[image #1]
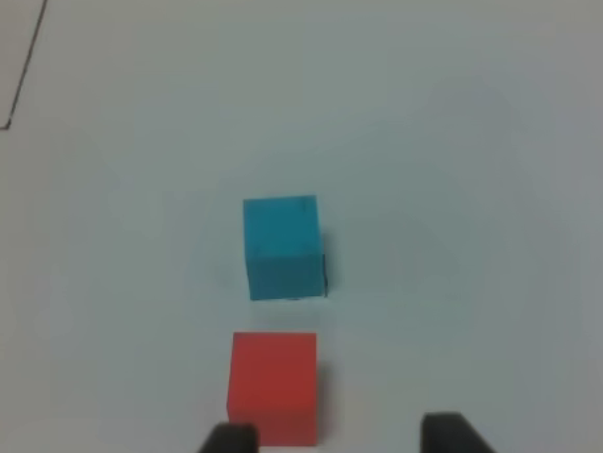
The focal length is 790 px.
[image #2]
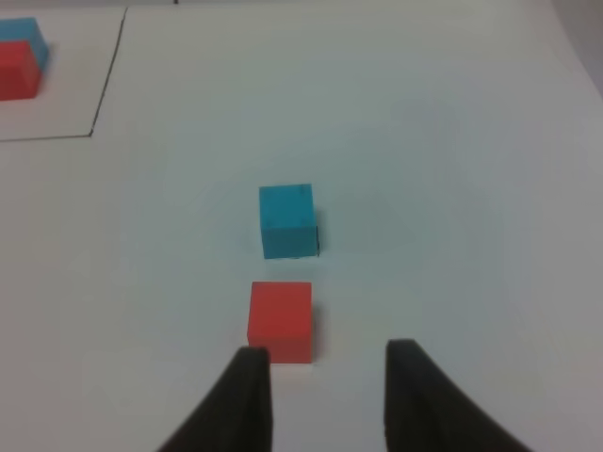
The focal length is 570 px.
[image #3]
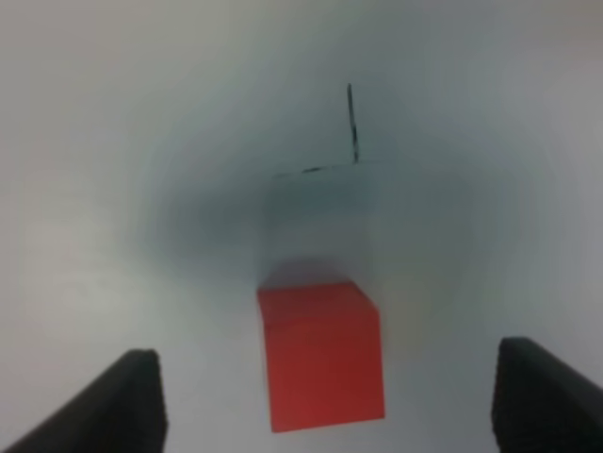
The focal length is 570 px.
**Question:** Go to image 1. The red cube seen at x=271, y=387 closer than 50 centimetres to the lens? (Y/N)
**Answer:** Y

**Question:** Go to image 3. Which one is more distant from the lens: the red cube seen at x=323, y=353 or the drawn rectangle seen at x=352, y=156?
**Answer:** The drawn rectangle

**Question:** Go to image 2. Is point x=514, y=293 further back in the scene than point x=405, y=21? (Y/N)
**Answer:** N

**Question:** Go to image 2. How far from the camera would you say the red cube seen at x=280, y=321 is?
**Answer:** 37 centimetres

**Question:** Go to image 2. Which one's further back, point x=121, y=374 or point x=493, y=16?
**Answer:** Point x=493, y=16

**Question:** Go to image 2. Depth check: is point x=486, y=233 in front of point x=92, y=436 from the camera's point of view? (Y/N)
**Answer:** N

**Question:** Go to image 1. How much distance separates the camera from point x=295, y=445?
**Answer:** 38 centimetres

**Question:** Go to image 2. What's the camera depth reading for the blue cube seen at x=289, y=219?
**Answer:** 42 centimetres

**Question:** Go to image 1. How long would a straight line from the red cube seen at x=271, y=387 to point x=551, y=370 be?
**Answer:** 15 centimetres

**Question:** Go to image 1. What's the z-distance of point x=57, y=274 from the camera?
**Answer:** 46 centimetres

